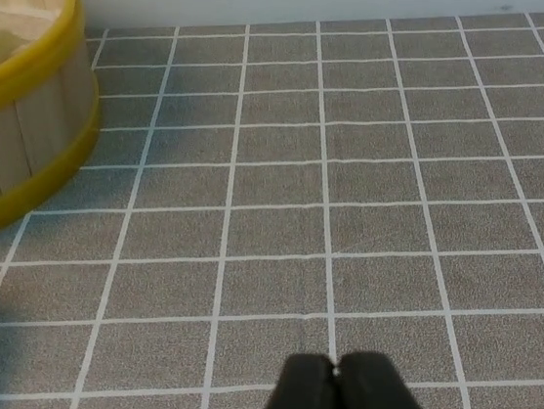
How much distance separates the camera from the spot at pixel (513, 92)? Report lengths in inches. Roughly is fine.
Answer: 20
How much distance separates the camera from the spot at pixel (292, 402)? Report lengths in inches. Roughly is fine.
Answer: 4
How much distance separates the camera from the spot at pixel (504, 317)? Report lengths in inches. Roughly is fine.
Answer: 14
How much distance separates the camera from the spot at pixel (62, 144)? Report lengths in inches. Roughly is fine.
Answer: 17
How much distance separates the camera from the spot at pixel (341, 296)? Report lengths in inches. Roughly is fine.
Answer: 15
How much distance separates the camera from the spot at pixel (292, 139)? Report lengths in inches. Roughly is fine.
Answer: 19
